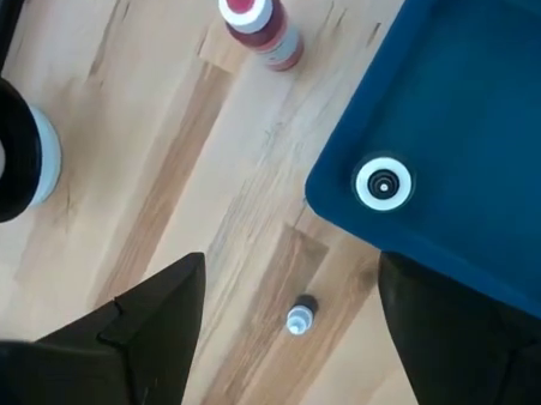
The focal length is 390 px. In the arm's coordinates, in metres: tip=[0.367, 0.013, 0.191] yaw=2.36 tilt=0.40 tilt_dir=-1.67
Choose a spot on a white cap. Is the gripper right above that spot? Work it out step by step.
White cap: at (250, 20)
Spot straight below the gripper: (332, 227)
Error right in the picture ≈ -0.042 m
Error up in the picture ≈ 0.115 m
Picture right, in the arm's axes = (cos(yaw), sin(yaw)) = (cos(2.36), sin(2.36)) = (-0.710, 0.704)
Picture up, in the arm's axes = (-sin(yaw), cos(yaw)) = (-0.704, -0.710)
Move = error right * picture right + error up * picture up = -0.042 * (-0.710, 0.704) + 0.115 * (-0.704, -0.710) = (-0.051, -0.111) m
Target = tip + move = (0.367, 0.013) + (-0.051, -0.111) = (0.316, -0.098) m
Distance to move = sqrt((-0.051)^2 + (-0.111)^2) = 0.122 m
Lined up (within 0.02 m)? 0.122 >= 0.02, so no
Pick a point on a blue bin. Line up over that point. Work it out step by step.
Blue bin: at (494, 100)
Spot straight below the gripper: (332, 227)
Error right in the picture ≈ 0.104 m
Error up in the picture ≈ 0.083 m
Picture right, in the arm's axes = (cos(yaw), sin(yaw)) = (cos(2.36), sin(2.36)) = (-0.710, 0.704)
Picture up, in the arm's axes = (-sin(yaw), cos(yaw)) = (-0.704, -0.710)
Move = error right * picture right + error up * picture up = 0.104 * (-0.710, 0.704) + 0.083 * (-0.704, -0.710) = (-0.132, 0.014) m
Target = tip + move = (0.367, 0.013) + (-0.132, 0.014) = (0.235, 0.027) m
Distance to move = sqrt((-0.132)^2 + 0.014^2) = 0.133 m
Lined up already (within 0.02 m)? 0.133 >= 0.02, so no
